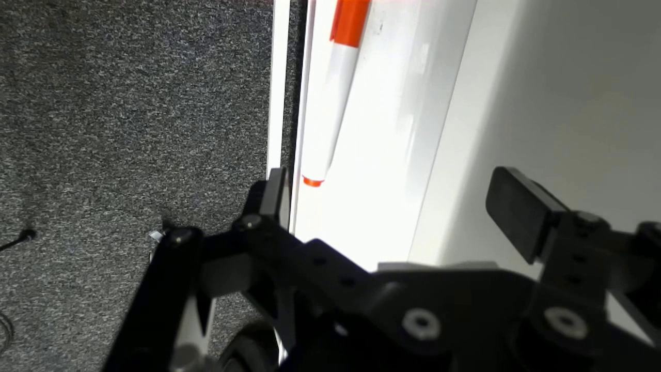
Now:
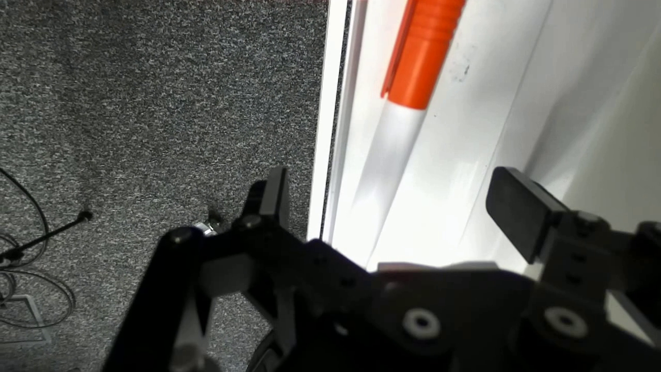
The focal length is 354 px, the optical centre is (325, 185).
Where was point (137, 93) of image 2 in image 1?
[86, 104]
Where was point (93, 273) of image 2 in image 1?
[35, 297]
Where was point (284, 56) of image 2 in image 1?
[232, 66]
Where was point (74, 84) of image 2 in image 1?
[18, 97]
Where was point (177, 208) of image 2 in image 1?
[129, 220]
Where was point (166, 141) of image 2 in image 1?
[117, 152]
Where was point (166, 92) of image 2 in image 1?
[116, 103]
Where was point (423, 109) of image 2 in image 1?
[357, 48]
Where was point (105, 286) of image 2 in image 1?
[49, 311]
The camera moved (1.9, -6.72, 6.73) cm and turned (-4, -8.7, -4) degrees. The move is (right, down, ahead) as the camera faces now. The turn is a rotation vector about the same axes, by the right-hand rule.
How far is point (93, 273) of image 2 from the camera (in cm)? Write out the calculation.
Same point in image 1: (35, 297)
Lens distortion: small
Without the rotation = (35, 297) rotated by (4, 8.7, 4) degrees = (114, 244)
Shift in y = 244 - 273 = -29 px
Pixels from centre = 244 - 185 = 59 px
Depth = (focal length · move down - pixels from centre · move ahead) / shift = (354 · (-6.72) - 59 · 6.73) / (-29) = (-2378.88 - 397.07) / (-29) = -2775.95 / (-29) = 95.7 cm
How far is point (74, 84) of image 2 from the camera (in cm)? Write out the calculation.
Same point in image 1: (18, 97)
Lens distortion: small
Without the rotation = (18, 97) rotated by (4, 8.7, 4) degrees = (104, 63)
Shift in x = 104 - 74 = 30 px
Pixels from centre = 104 - 325 = -221 px
Depth = (focal length · move right - pixels from centre · move ahead) / shift = (354 · 1.9 - (-221) · 6.73) / 30 = (672.6 - (-1487.33)) / 30 = 2159.93 / 30 = 72.0 cm
